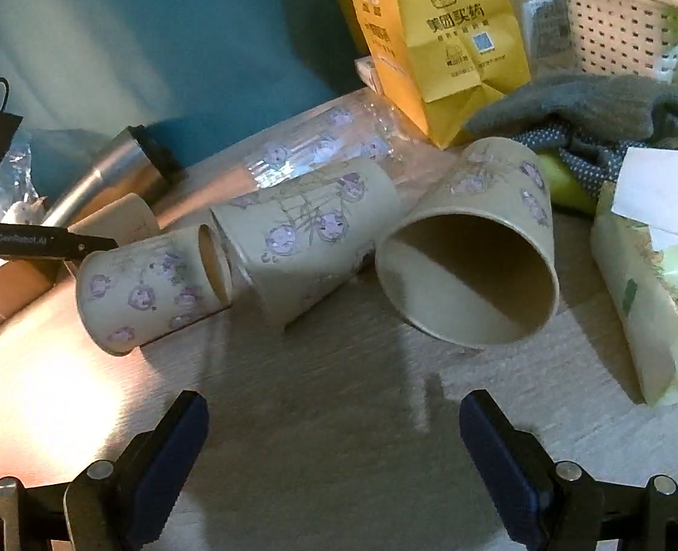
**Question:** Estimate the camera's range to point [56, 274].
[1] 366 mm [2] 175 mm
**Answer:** 1

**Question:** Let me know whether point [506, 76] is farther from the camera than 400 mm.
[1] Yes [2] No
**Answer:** 2

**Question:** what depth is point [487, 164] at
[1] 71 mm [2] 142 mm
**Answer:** 2

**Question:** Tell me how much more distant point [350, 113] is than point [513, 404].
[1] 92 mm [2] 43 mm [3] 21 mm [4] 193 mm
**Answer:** 1

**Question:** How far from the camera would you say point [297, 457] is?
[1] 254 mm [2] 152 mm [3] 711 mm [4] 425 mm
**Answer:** 2

